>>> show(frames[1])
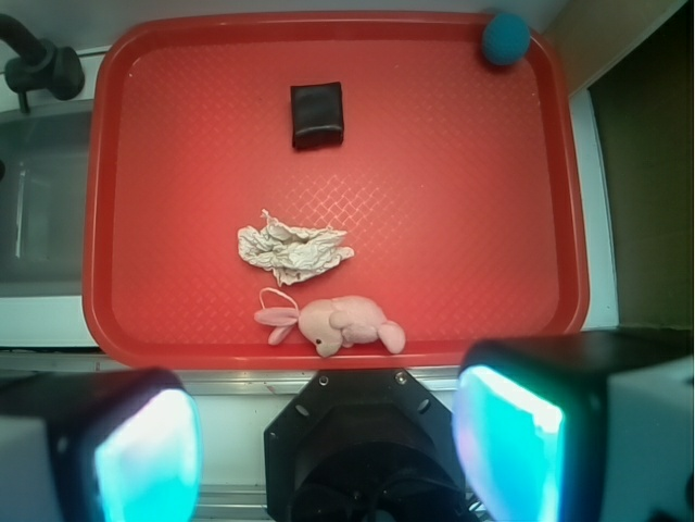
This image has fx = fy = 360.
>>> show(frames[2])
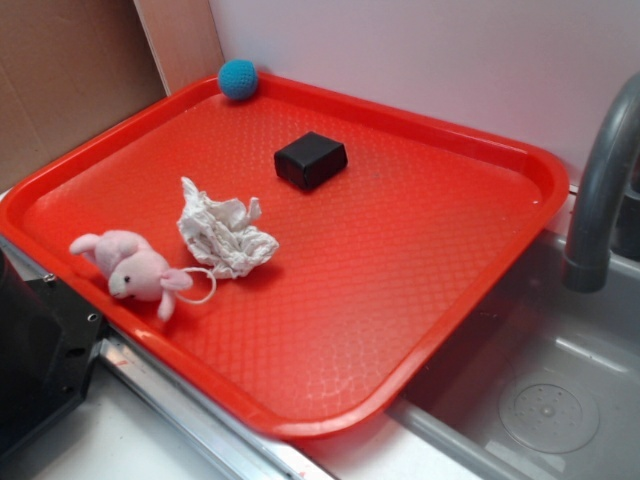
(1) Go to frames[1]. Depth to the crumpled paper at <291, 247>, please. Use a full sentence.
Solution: The depth at the crumpled paper at <291, 247> is 27.8 centimeters.
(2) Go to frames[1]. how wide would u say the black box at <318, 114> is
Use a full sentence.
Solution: A grasp on the black box at <318, 114> requires a jaw opening of about 4.0 centimeters.
